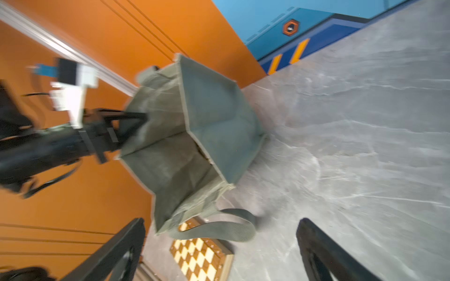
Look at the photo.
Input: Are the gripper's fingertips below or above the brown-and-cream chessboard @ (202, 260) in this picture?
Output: In the picture, the gripper's fingertips are above the brown-and-cream chessboard @ (202, 260).
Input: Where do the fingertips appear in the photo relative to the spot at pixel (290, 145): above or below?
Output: The fingertips appear below the spot at pixel (290, 145) in the photo.
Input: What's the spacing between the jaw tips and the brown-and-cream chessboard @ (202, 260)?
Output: 0.441 m in a straight line.
